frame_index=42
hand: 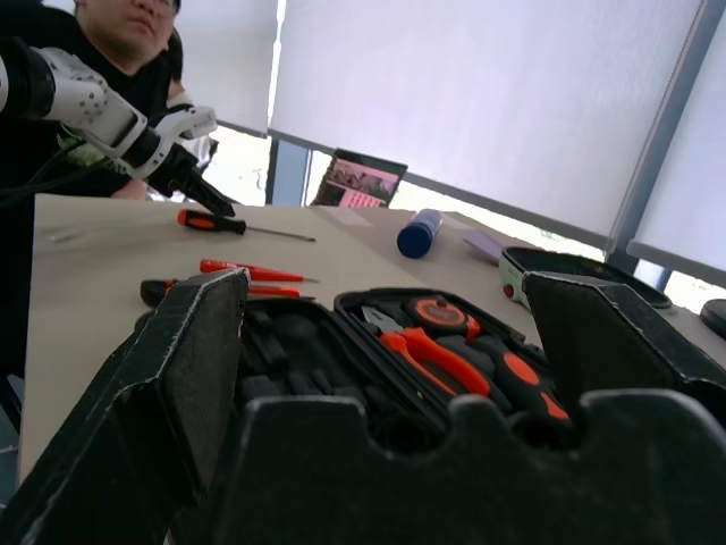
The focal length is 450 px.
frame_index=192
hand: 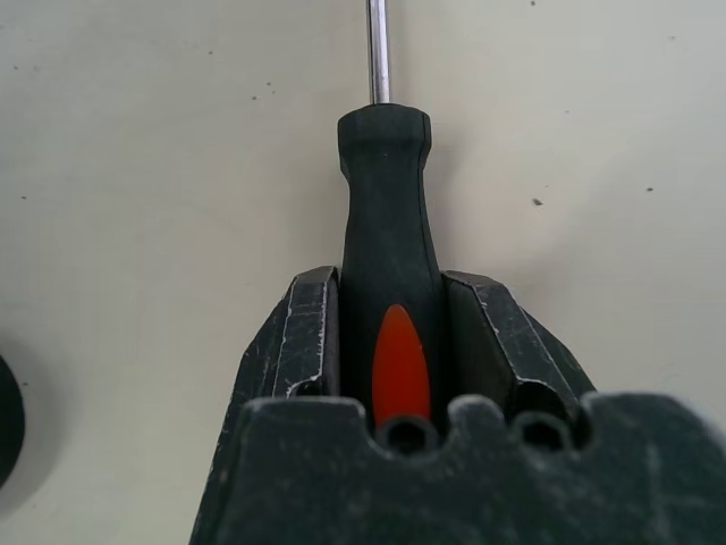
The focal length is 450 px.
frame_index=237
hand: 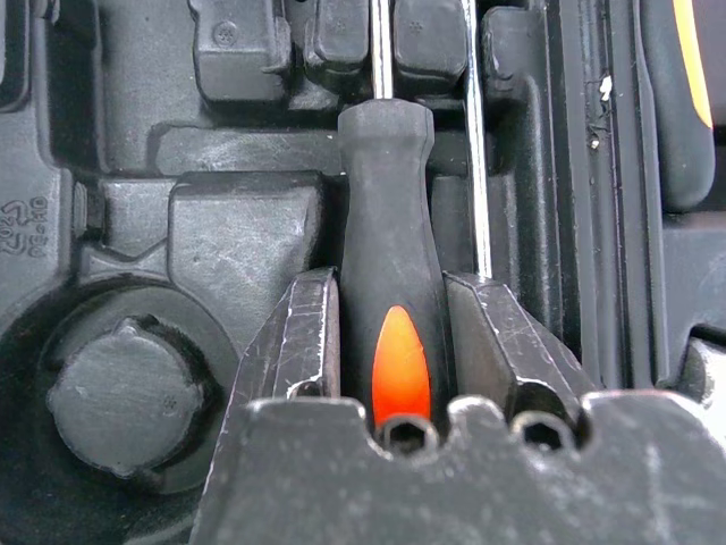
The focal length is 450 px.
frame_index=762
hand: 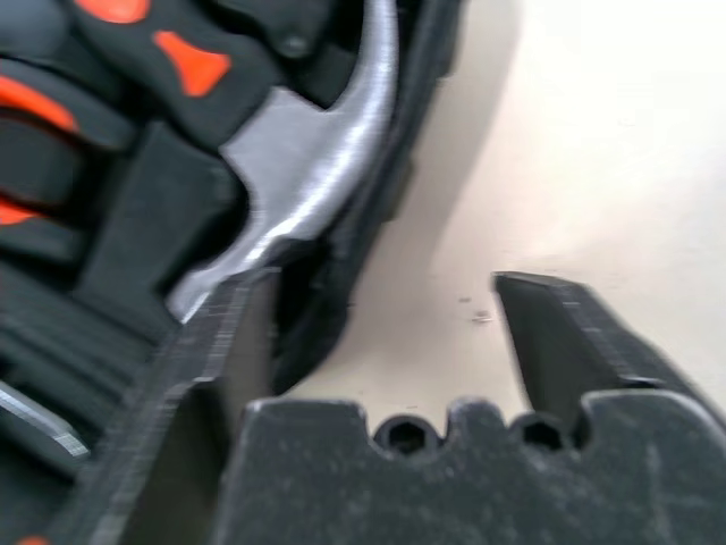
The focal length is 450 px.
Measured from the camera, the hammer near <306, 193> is 110mm away.
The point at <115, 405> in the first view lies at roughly 55mm from the camera.
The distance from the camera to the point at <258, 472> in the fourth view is 48mm.
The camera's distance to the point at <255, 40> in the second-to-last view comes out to 100mm.
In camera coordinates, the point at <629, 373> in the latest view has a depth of 63mm.
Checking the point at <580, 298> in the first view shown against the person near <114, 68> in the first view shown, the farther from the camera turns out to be the person near <114, 68> in the first view shown.
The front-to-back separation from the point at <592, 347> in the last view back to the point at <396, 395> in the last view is 51mm.
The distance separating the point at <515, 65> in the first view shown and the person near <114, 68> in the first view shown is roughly 847mm.
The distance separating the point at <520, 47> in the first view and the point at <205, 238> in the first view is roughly 853mm.
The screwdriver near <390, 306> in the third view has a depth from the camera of 81mm.
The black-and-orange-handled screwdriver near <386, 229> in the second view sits 94mm from the camera.
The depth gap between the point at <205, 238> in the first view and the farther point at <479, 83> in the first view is 549mm.
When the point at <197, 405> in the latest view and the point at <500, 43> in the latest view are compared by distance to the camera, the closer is the point at <197, 405> in the latest view.
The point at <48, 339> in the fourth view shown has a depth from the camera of 119mm.
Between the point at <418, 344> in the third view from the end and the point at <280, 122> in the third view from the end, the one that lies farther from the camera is the point at <280, 122> in the third view from the end.
